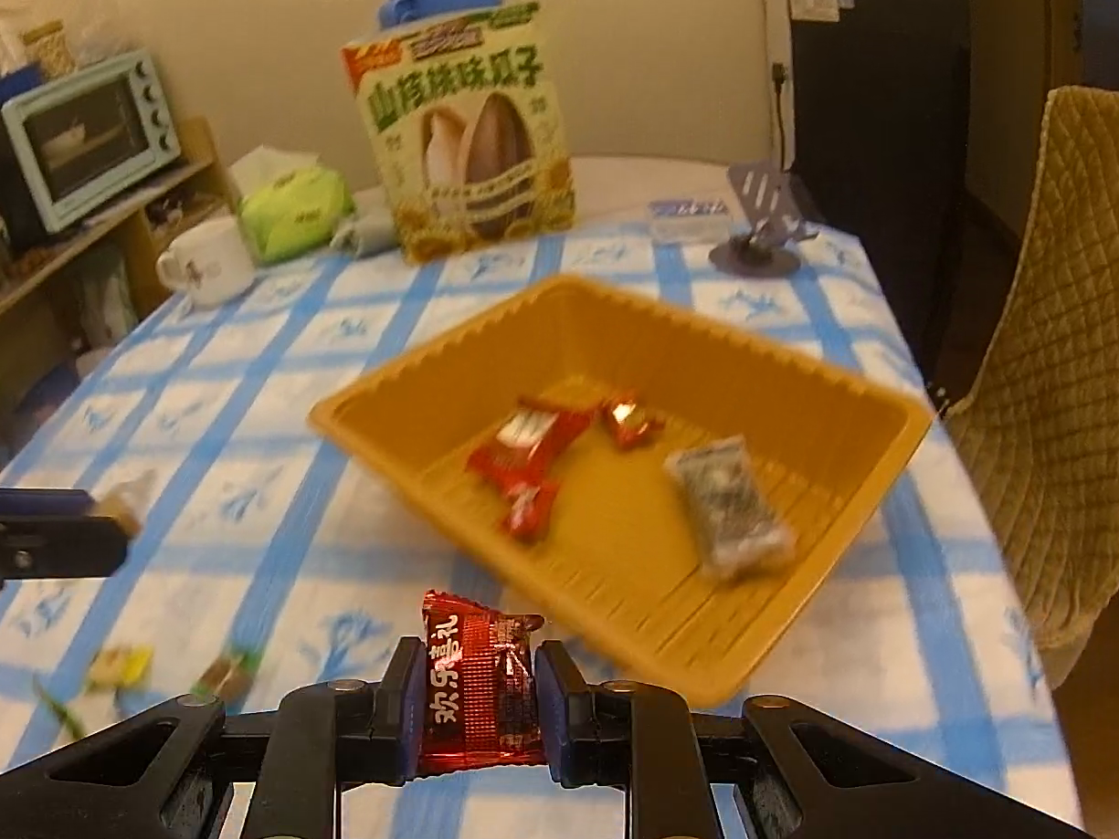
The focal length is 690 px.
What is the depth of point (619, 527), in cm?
36.1
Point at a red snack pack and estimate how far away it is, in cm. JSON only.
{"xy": [480, 662], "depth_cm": 13.7}
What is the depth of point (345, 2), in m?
1.091
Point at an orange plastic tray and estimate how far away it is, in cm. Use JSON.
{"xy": [829, 440], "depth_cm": 33.7}
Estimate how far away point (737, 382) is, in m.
0.373
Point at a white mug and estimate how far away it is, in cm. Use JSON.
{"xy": [205, 263], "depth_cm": 68.2}
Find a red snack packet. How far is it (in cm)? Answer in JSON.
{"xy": [621, 415], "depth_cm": 40.3}
